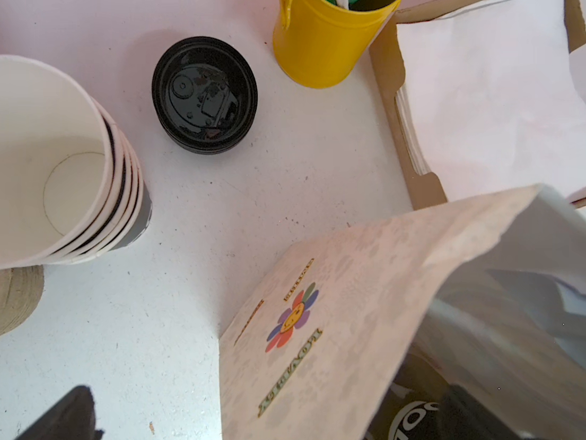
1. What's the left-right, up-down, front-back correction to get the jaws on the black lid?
54 millimetres to the left, then 36 millimetres up, then 276 millimetres forward.
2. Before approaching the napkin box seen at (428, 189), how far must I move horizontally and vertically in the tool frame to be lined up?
154 millimetres to the right, then 50 millimetres down.
